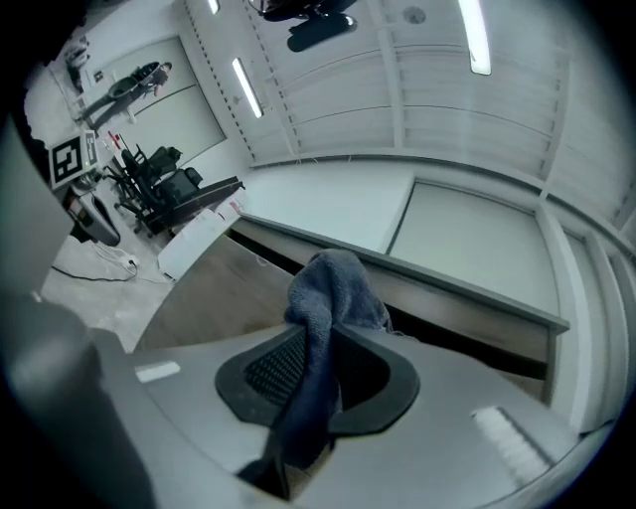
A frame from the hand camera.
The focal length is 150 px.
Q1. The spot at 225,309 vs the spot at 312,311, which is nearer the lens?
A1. The spot at 312,311

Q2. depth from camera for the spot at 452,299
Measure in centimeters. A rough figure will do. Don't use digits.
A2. Fifteen centimetres

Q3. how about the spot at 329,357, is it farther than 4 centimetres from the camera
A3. Yes

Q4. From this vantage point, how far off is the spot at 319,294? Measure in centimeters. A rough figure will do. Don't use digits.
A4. Eleven centimetres

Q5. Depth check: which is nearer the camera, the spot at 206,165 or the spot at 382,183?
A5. The spot at 382,183

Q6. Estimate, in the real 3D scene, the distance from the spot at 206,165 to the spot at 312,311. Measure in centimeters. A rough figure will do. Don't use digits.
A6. Four hundred eight centimetres

